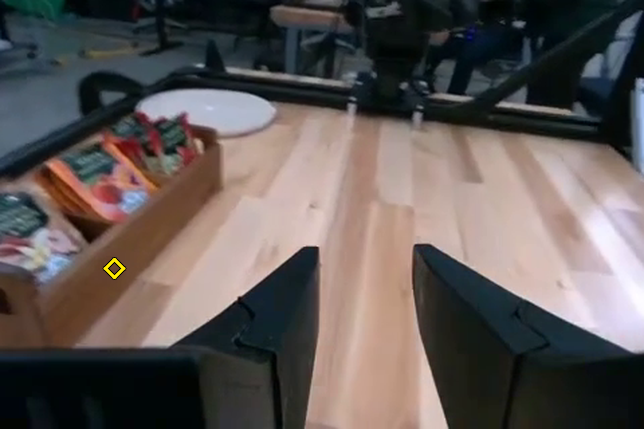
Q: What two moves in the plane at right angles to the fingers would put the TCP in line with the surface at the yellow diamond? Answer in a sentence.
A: In the wrist camera view, aligning the jaws with the surface at the yellow diamond takes a move of 6.3 in to the left and 3.8 in down.
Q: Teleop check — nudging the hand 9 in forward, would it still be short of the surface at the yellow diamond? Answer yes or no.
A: no
